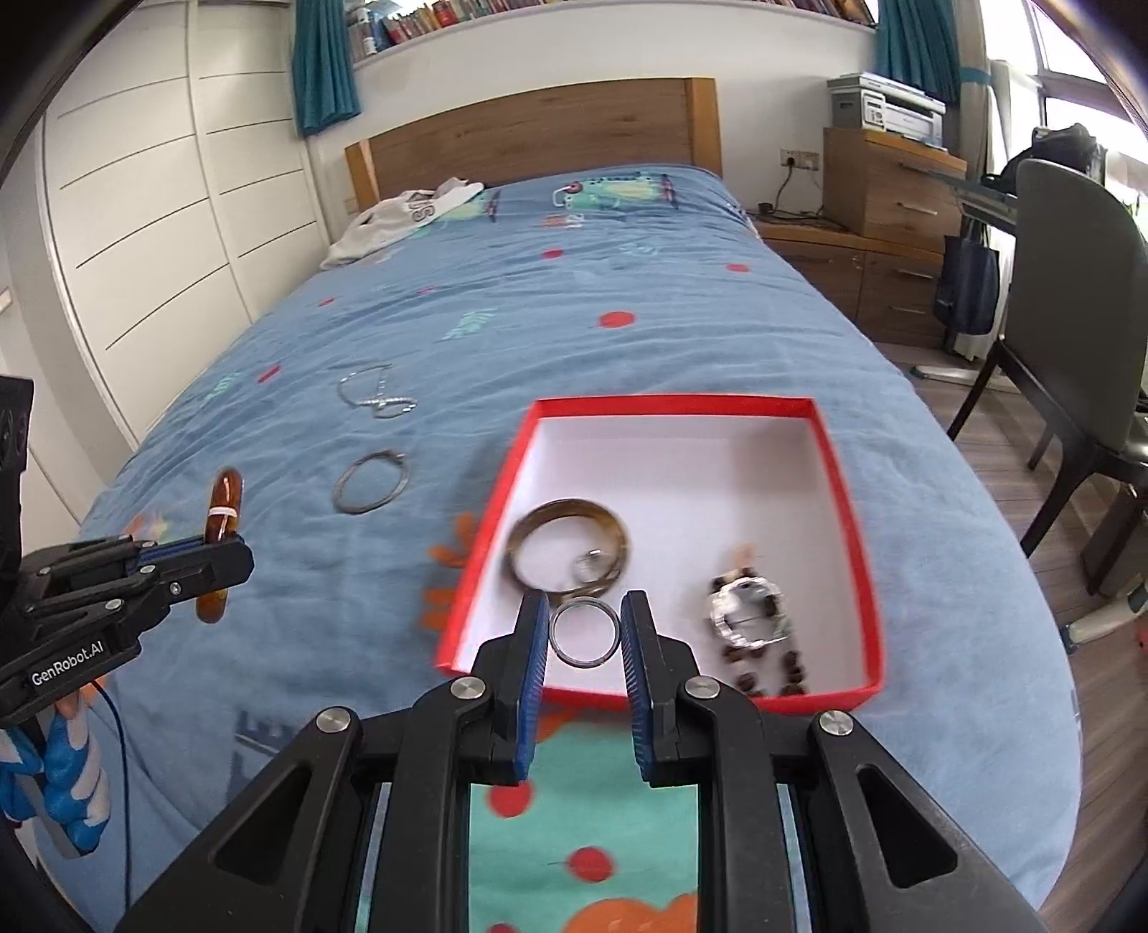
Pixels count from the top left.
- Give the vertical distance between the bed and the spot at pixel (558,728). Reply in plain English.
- It's 0.0 centimeters up.
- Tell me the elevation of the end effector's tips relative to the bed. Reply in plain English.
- I'd estimate 9.1 centimeters.
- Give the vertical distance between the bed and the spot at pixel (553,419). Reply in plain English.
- It's 2.1 centimeters up.
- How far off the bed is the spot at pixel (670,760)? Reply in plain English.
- It's 12.7 centimeters up.
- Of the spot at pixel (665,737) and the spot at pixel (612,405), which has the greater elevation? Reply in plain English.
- The spot at pixel (665,737) is higher.
